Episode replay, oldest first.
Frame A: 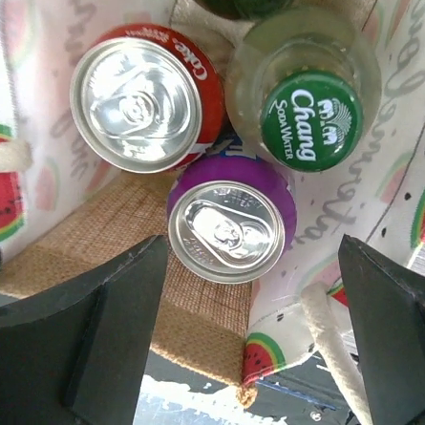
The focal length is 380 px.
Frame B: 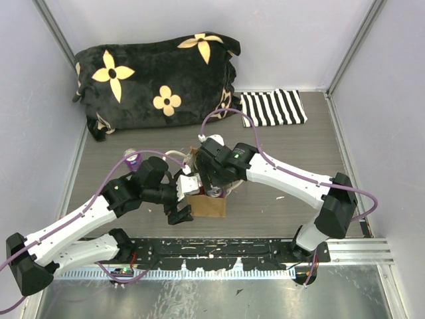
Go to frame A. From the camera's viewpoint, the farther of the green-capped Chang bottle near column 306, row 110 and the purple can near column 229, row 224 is the purple can.
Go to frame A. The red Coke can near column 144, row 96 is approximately 0.06 m in width.
